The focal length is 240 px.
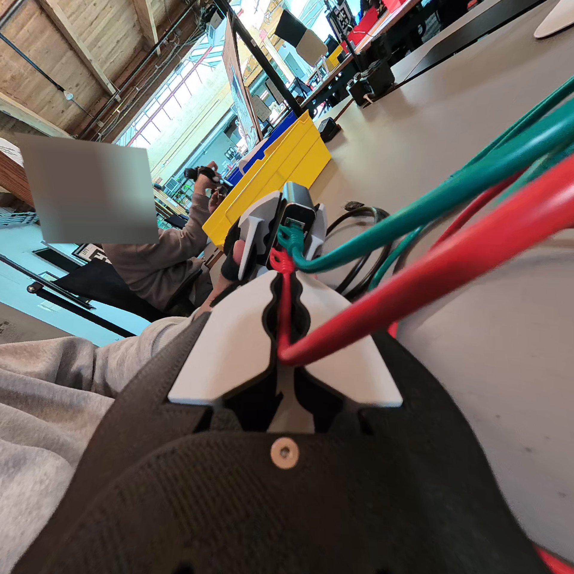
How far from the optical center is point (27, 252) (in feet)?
13.55

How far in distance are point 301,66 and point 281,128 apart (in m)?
5.68

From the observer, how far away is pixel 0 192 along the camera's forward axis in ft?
13.65

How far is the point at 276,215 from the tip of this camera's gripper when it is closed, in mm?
57

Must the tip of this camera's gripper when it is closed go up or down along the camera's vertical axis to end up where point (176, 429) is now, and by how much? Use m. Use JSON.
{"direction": "down", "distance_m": 0.041}

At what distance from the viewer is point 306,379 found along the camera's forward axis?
0.07 m

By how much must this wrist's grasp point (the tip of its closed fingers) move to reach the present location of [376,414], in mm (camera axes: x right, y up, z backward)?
(24, -40, 83)

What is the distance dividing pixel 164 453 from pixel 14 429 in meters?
0.29

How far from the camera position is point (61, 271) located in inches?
172.33

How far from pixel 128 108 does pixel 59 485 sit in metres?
6.88

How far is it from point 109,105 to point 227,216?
6.50 metres

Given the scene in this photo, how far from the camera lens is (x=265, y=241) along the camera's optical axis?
0.711 feet

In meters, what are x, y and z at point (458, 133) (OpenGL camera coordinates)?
(0.181, 0.162, -0.254)

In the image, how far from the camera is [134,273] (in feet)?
3.48

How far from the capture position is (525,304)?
0.12 meters

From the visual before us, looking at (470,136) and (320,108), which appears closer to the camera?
(470,136)

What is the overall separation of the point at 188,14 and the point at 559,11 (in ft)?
23.64

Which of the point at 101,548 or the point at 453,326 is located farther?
the point at 453,326

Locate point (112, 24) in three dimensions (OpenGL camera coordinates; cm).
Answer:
(-274.2, 413.5, -379.2)

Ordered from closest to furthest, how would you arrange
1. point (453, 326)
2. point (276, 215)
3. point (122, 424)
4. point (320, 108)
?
point (122, 424) < point (453, 326) < point (276, 215) < point (320, 108)

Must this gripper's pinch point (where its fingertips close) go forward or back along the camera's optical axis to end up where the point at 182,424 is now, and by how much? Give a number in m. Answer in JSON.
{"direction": "back", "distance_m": 0.087}

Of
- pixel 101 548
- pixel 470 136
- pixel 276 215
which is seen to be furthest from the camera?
pixel 470 136

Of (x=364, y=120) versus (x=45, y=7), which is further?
(x=45, y=7)

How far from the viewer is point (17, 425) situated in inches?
8.55

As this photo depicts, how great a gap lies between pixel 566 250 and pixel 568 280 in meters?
0.02

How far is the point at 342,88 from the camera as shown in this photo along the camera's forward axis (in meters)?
2.45

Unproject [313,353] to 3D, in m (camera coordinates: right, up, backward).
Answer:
(0.007, -0.018, -0.064)
